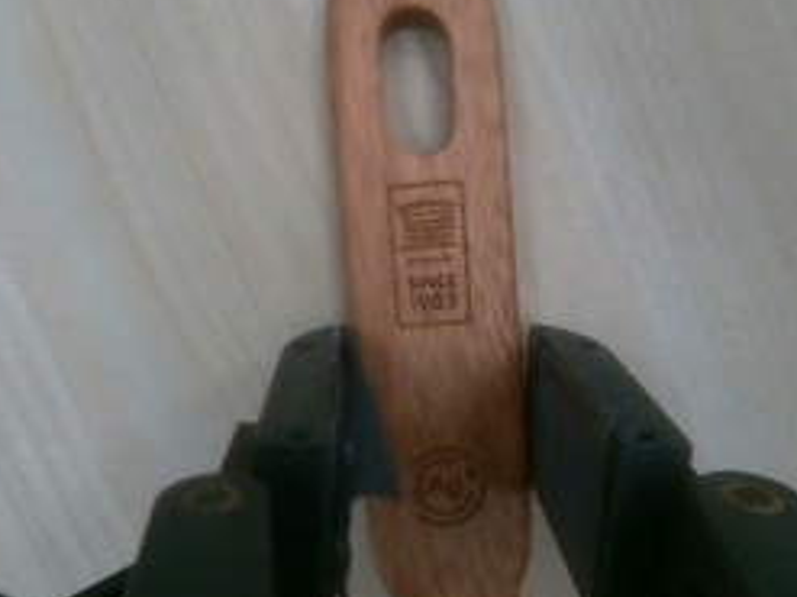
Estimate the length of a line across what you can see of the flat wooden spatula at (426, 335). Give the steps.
Physical size ≈ 2.3 cm
Edge pixels: (358, 339), (522, 330)
Apparent size = √((522 - 358)² + (339 - 330)²) = 164 px
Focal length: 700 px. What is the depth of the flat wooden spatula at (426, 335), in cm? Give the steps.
Distance = focal length · physical size / apparent size = 700 · 2.3 / 164 = 9.8 cm
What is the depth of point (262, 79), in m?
0.11
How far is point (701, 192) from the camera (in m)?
0.11
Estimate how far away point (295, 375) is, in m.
0.08
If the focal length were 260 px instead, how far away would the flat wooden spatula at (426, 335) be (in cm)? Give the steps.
Distance = focal length · physical size / apparent size = 260 · 2.3 / 164 = 3.6 cm
